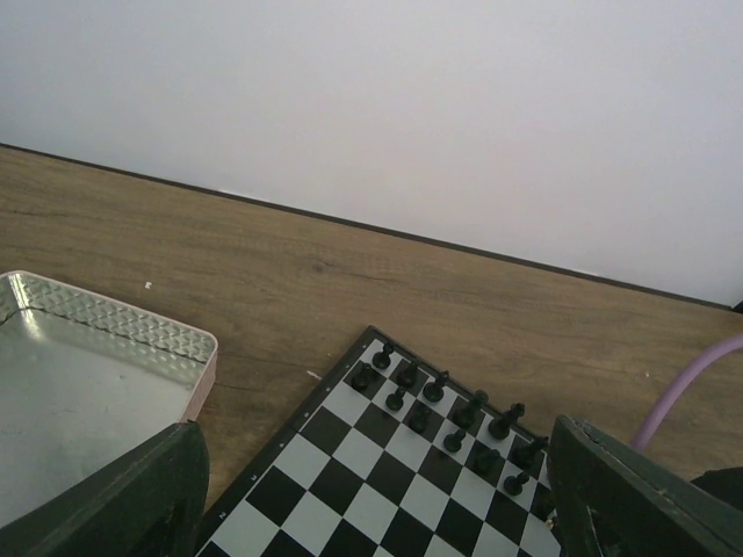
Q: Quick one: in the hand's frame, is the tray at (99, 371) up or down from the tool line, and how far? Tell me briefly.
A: It's 14.4 centimetres down.
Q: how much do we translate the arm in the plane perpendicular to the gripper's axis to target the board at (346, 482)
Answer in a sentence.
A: To aim the arm at the board at (346, 482), jog it 2.3 centimetres left and 21.1 centimetres down.
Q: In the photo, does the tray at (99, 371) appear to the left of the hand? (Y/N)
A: Y
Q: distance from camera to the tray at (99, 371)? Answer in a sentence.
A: The camera sees the tray at (99, 371) at a depth of 35.8 centimetres.
